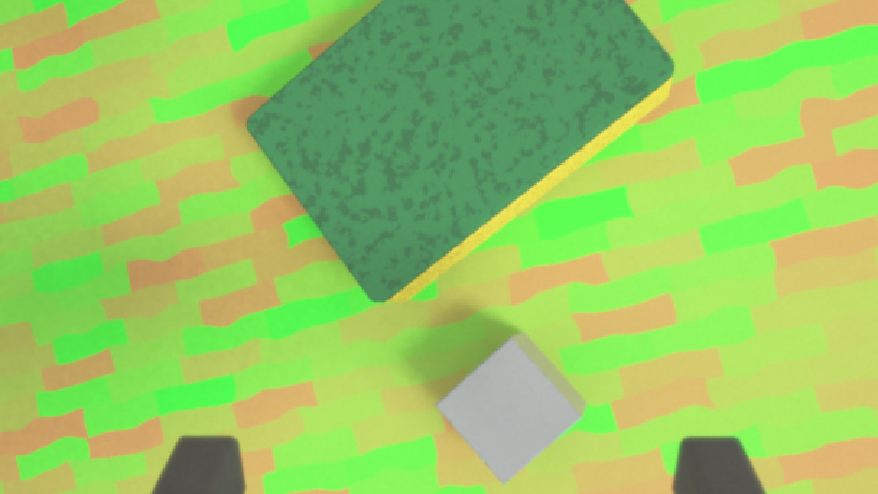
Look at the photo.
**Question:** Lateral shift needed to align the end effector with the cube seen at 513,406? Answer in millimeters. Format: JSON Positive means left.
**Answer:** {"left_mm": -15}

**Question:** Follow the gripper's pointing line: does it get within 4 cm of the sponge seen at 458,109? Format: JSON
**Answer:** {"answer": true}

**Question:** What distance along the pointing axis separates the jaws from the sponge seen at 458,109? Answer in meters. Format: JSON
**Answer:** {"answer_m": 0.127}

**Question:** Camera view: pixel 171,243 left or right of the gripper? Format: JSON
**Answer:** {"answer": "left"}

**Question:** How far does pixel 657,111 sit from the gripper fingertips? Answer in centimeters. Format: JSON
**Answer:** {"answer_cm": 15.8}

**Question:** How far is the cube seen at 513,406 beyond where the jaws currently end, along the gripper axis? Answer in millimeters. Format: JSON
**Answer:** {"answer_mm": 82}

